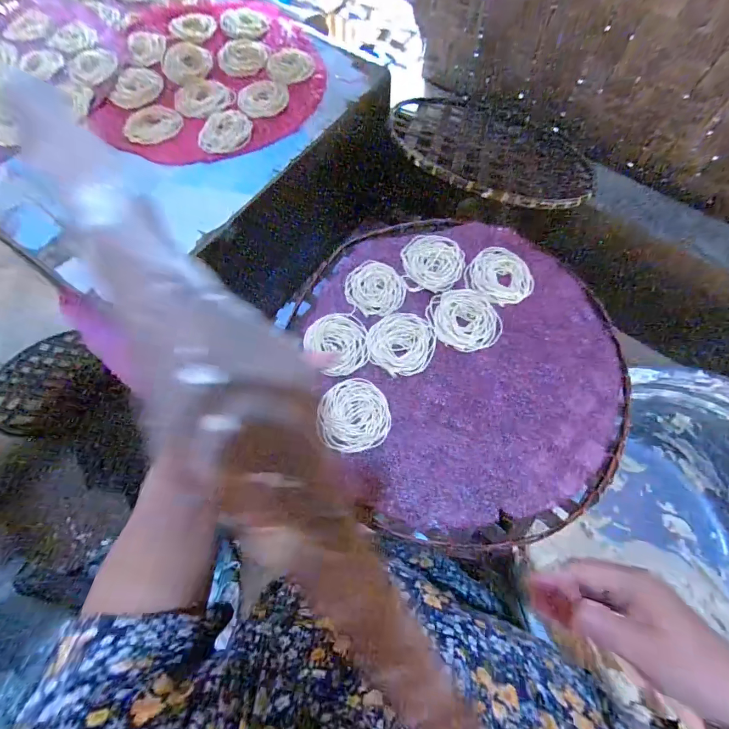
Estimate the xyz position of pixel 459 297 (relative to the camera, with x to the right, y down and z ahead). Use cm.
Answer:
(11.3, -8.0, 45.0)

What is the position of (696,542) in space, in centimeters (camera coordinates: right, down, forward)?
(47.3, 25.4, 53.7)

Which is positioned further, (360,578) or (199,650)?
(360,578)

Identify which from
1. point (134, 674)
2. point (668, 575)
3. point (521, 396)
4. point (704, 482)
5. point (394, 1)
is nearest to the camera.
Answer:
point (134, 674)

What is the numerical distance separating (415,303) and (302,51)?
17.46 inches

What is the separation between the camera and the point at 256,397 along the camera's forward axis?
0.15 meters

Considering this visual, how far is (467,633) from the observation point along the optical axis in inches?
10.94

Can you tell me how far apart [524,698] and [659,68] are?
0.76m

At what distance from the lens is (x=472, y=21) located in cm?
63.4

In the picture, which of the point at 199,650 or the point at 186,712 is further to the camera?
the point at 199,650

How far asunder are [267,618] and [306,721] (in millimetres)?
62

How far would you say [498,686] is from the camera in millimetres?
240

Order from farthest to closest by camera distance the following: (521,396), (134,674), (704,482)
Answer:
(704,482), (521,396), (134,674)

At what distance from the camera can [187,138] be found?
1.659 ft

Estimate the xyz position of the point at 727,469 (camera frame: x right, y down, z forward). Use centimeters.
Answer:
(50.4, 14.6, 52.4)

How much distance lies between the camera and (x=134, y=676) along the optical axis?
21.0 centimetres

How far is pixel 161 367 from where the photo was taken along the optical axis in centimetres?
14.1

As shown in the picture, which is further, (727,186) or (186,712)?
(727,186)

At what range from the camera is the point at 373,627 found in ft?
0.82

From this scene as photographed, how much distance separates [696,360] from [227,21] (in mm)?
941

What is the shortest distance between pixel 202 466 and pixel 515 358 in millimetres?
373

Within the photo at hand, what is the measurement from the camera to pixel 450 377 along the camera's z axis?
0.42m

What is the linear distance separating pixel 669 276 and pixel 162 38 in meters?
0.91
